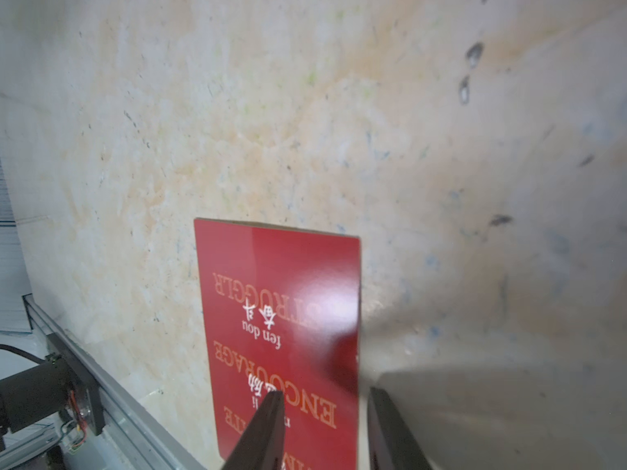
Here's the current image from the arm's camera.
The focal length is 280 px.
[INFO] the cards at pixel [281, 310] horizontal side vs hand: left
[INFO] fingertip plane to the cards at pixel [281, 310]: 2.5 cm
